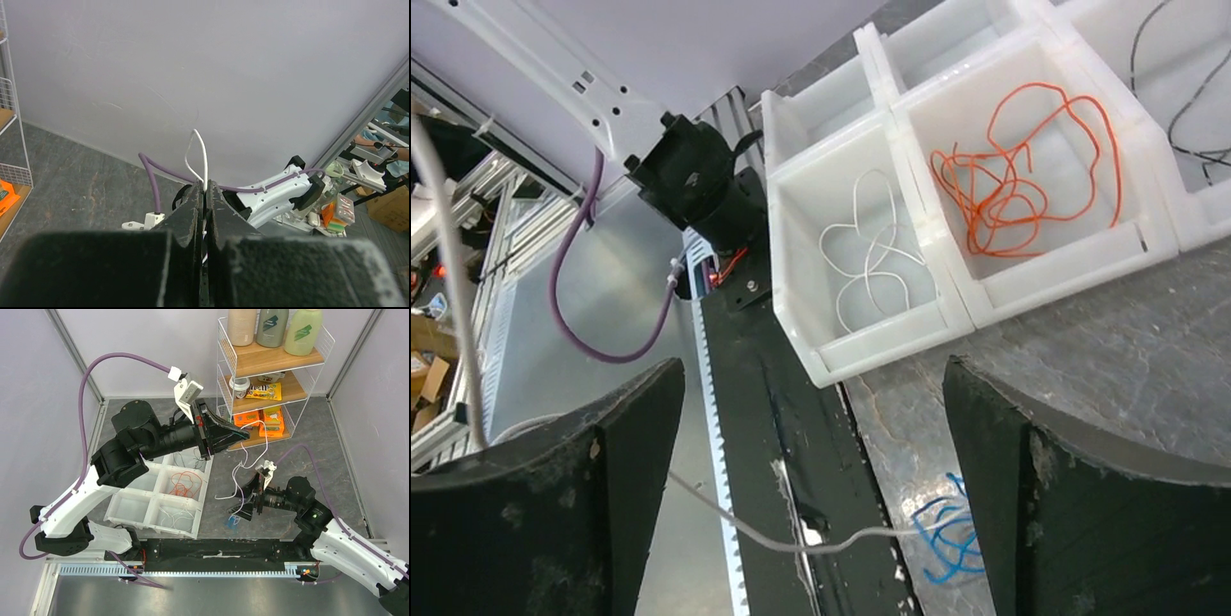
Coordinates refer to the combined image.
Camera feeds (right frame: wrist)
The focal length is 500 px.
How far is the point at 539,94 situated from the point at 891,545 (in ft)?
2.272

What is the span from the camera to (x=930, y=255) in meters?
0.312

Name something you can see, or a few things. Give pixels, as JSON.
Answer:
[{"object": "white cable", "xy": [818, 549]}]

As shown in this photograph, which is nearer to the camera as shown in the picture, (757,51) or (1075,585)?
(1075,585)

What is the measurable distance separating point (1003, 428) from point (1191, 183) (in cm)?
30.9

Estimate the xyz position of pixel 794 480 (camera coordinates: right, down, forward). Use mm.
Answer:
(-18, 127, 370)

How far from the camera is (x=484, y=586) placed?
0.064 meters

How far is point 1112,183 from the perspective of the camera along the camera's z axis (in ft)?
1.033

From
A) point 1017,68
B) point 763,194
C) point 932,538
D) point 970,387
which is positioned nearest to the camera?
point 970,387

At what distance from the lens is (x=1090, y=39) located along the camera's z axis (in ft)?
1.134

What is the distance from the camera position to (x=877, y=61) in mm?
430

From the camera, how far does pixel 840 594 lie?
1.032 feet

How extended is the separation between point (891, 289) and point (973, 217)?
3.36 inches

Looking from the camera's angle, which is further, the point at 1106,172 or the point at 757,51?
the point at 757,51

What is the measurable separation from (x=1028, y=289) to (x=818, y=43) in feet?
1.826

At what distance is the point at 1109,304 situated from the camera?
0.312 metres

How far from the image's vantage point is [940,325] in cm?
32.7

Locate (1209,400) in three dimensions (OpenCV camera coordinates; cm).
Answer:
(20.7, 4.9, 26.2)
